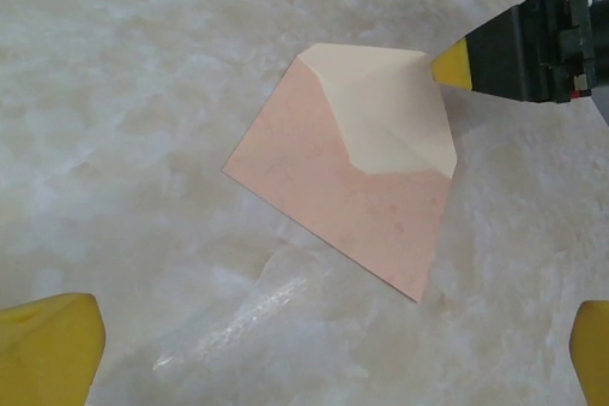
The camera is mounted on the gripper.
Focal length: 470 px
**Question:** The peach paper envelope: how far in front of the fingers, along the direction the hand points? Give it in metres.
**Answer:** The axial distance from the jaws to the peach paper envelope is 0.239 metres.

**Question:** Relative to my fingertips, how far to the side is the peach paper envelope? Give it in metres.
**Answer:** Laterally, the peach paper envelope lies away from the gripper tips by 0.008 metres right.

